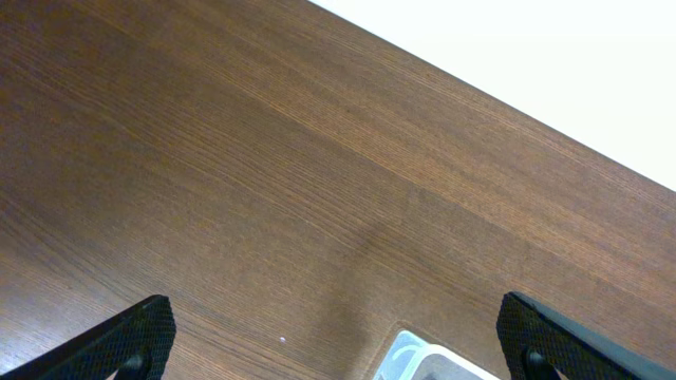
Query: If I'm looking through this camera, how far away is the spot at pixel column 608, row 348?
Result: Approx. 0.063 m
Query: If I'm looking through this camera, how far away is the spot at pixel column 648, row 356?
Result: Approx. 0.409 m
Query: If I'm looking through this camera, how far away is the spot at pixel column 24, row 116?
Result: Approx. 0.392 m
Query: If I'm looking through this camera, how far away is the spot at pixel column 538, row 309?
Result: Approx. 0.079 m
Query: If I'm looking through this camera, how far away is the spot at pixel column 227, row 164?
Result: Approx. 0.403 m
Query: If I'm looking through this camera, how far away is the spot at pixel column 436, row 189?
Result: Approx. 0.419 m
